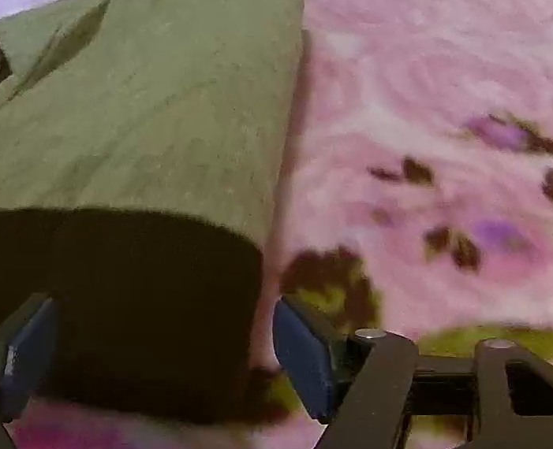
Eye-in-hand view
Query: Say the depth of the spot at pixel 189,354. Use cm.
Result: Depth: 19.6 cm.
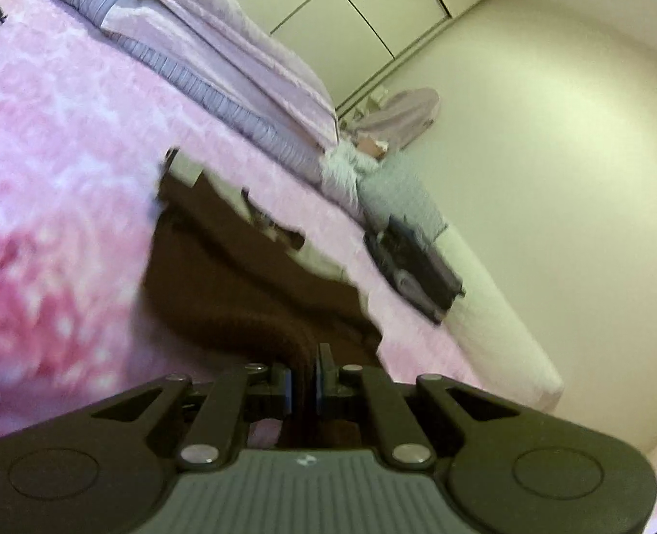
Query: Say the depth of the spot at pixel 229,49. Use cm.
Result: Depth: 72.6 cm.
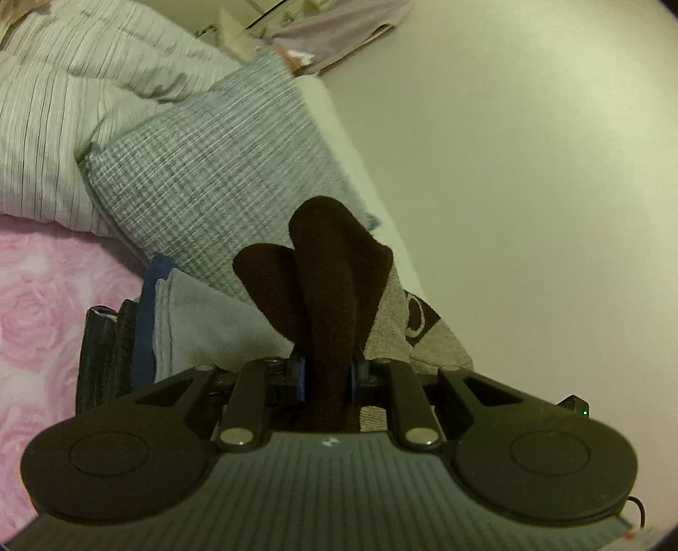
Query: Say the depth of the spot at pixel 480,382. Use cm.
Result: Depth: 8.2 cm.
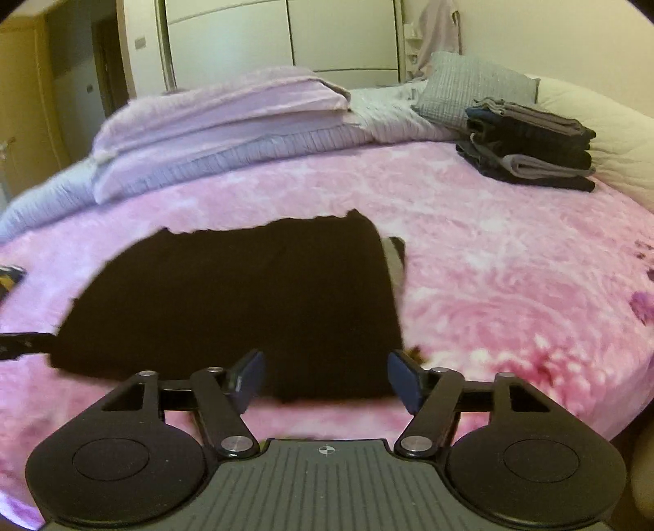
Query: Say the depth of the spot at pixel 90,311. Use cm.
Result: Depth: 30.0 cm.
